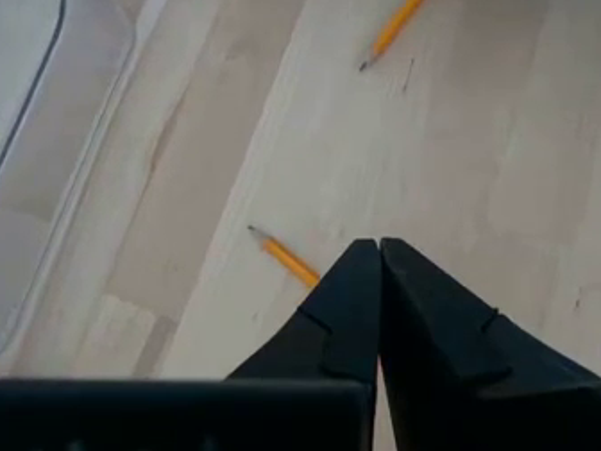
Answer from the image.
What's the lateral misalignment of the orange pencil at column 270, row 244 relative to the jaws?
4 cm to the left.
What's the forward offset of the orange pencil at column 270, row 244 from the fingertips along the tool axis?
19 cm.
